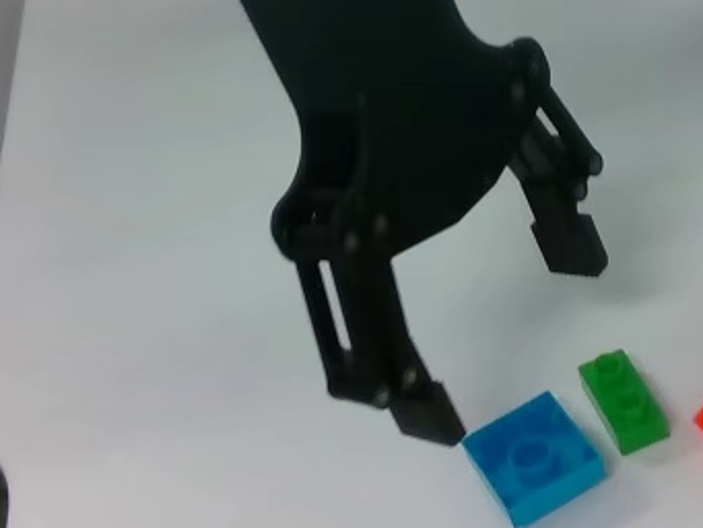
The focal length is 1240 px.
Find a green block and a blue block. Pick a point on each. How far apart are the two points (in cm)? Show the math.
Green block: at (625, 397), depth ≈ 37.4 cm
Blue block: at (543, 458), depth ≈ 36.7 cm
Offset across the image ≈ 3.0 cm
Depth offset = 37.4 - 36.7 = 0.7 cm
Total distance = sqrt(offset across the image^2 + depth offset^2) = sqrt(3.0^2 + 0.7^2) = 3.1 cm
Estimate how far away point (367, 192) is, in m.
0.31
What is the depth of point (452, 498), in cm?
37.9
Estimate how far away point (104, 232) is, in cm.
53.9
